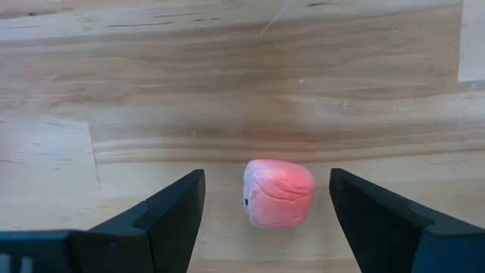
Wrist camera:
Question: please estimate depth for the pink berry seen at (279, 192)
(A) 98 mm
(B) 145 mm
Answer: (A) 98 mm

Question: How far sideways must you move the gripper to be aligned with the pink berry seen at (279, 192) in millimetres?
Answer: Right: 3 mm

